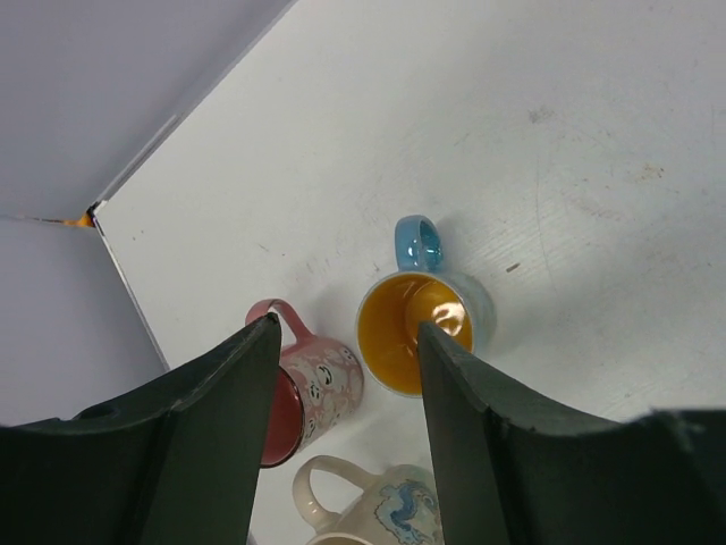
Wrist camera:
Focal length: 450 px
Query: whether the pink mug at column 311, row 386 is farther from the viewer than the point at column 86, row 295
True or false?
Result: false
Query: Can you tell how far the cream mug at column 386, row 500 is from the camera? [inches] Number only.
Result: 13.4
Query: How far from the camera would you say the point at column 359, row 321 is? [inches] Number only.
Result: 12.3
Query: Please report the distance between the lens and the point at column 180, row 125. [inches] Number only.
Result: 20.7
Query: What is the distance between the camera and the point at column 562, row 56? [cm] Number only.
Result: 36.3
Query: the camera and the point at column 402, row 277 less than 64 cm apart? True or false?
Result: true
